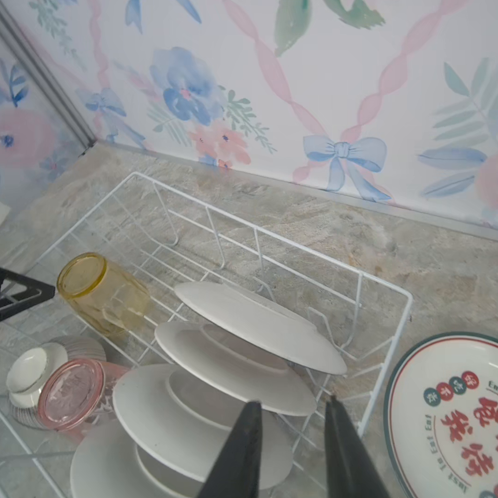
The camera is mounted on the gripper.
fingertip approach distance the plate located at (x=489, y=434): 148 mm
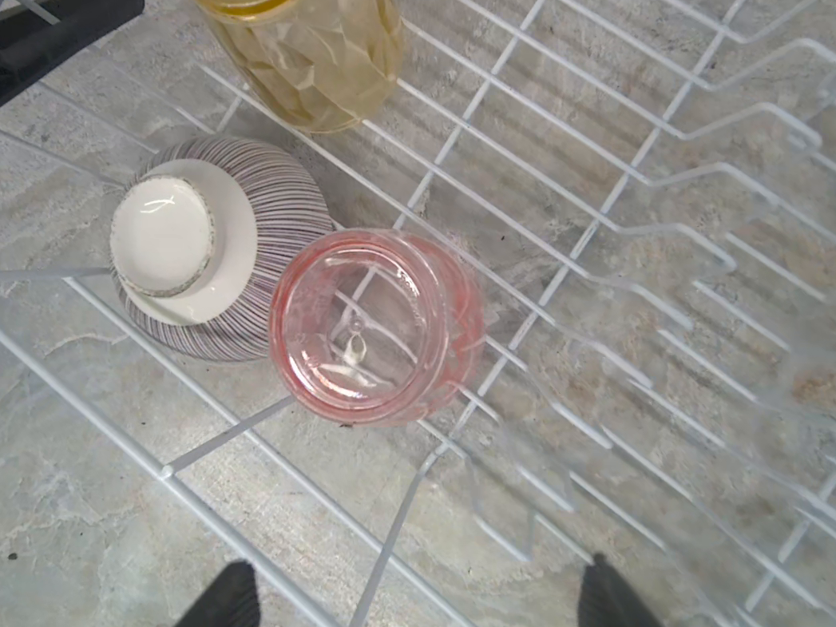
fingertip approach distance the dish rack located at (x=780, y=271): 167 mm
